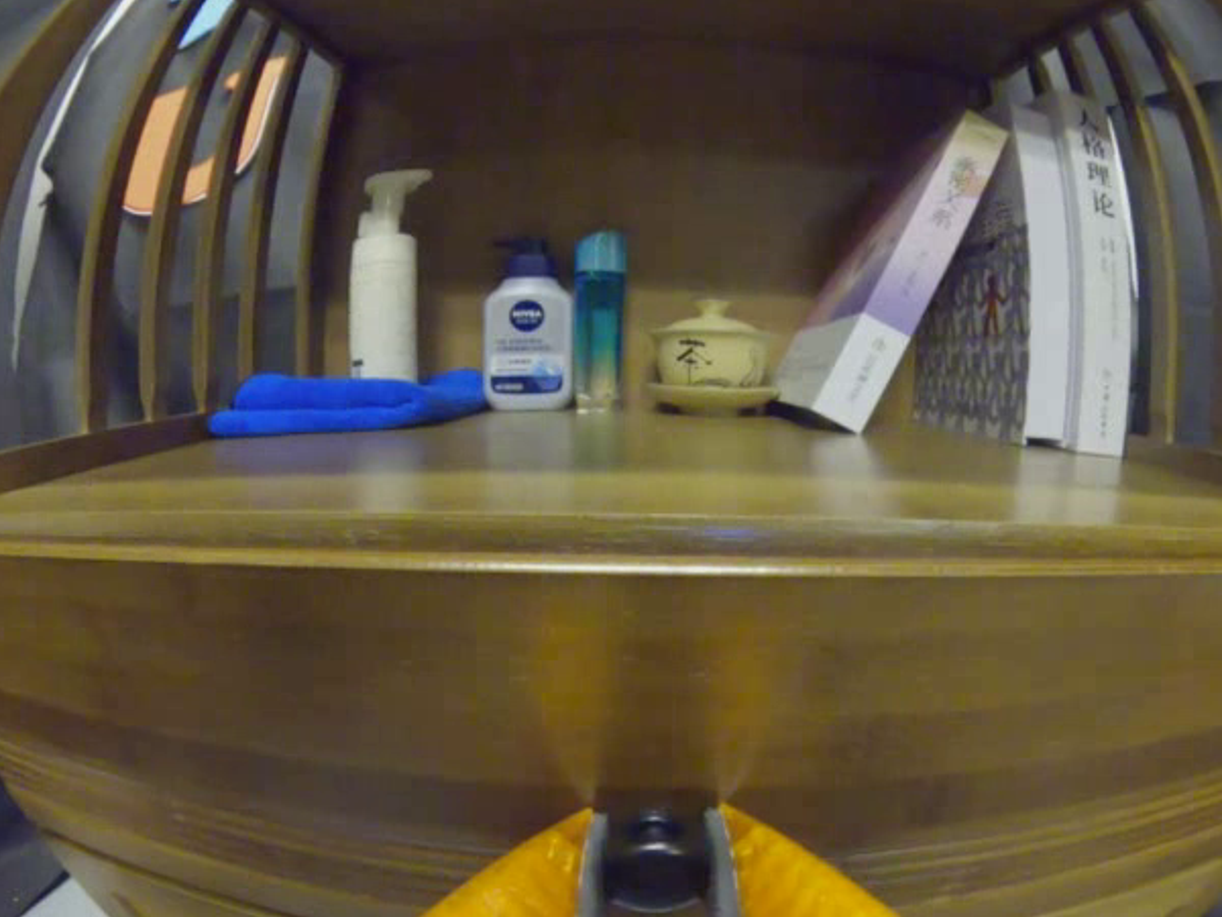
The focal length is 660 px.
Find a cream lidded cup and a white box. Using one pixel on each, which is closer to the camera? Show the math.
Cream lidded cup: at (713, 347), depth ~ 37.8 cm
White box: at (889, 278), depth ~ 29.3 cm
Comparison: 29.3 < 37.8
Closer to the camera: white box
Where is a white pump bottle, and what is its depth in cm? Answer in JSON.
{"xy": [385, 280], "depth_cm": 35.8}
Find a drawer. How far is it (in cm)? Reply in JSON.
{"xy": [966, 730], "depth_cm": 12.9}
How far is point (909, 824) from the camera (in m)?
0.138
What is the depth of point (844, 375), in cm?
31.0
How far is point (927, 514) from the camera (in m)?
0.128
